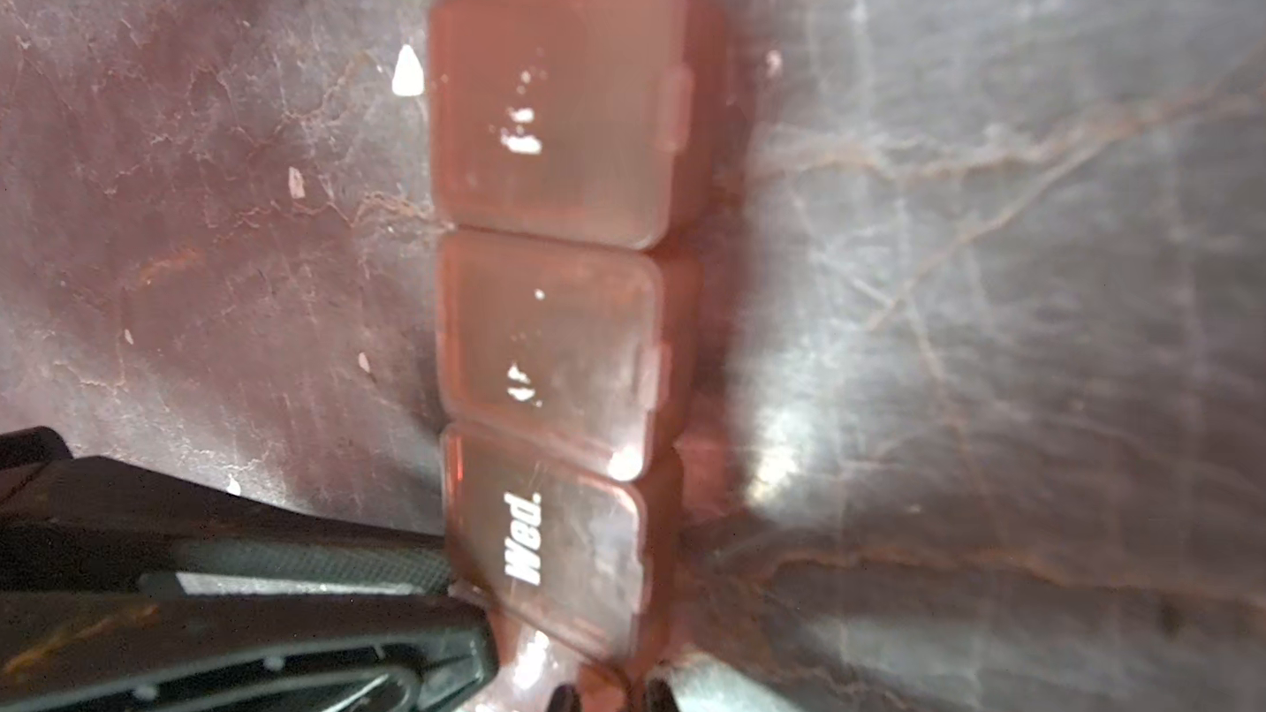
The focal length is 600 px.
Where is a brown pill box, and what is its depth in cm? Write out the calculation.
Pixel: (563, 324)
Edges: (551, 451), (573, 245)
Apparent size = √((573 - 551)² + (451 - 245)²) = 207 px
Actual size ≈ 2.7 cm
Depth = focal length × actual size / apparent size = 600 × 2.7 / 207 = 7.8 cm
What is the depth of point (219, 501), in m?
0.11
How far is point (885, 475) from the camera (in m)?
0.08
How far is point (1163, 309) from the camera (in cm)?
6.3
